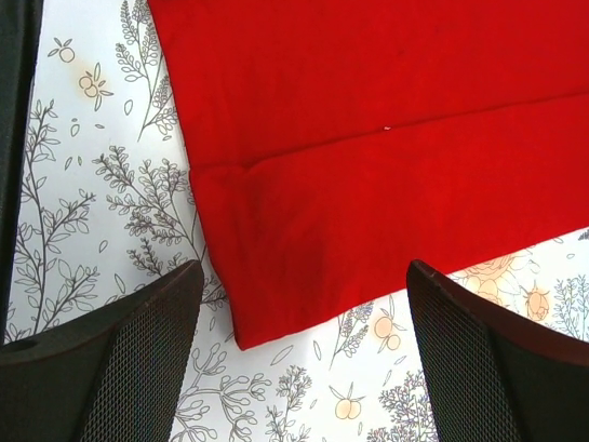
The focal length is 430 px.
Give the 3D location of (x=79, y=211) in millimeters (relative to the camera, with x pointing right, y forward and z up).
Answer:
(-91, 181, 4)

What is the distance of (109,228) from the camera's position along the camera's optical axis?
18.5 cm

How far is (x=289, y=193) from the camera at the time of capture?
0.202 meters

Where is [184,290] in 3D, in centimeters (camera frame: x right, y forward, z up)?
(-3.3, 12.8, -2.1)

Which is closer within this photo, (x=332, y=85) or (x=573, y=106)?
(x=332, y=85)

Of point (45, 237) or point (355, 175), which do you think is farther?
point (355, 175)

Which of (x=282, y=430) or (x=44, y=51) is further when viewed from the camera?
(x=282, y=430)

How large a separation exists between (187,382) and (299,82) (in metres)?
0.151

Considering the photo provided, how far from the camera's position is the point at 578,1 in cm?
24.7

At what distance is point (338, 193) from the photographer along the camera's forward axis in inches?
8.24

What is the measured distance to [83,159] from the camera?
0.180 metres

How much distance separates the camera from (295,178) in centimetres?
20.2

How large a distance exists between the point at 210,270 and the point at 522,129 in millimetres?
192

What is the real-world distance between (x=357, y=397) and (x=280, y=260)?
0.088 meters

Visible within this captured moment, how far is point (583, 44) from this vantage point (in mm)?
250

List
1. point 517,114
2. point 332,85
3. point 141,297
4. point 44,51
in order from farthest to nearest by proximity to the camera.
point 517,114 > point 332,85 > point 44,51 > point 141,297

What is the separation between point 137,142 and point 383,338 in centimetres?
15.7

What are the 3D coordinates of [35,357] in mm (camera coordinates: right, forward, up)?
(-41, 68, -21)

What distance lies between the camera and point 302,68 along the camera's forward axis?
201 millimetres

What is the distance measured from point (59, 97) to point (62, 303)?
0.086 meters

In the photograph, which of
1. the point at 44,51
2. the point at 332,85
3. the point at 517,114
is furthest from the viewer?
the point at 517,114

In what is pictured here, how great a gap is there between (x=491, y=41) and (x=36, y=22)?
224 mm

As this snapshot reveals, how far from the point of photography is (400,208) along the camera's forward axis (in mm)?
220
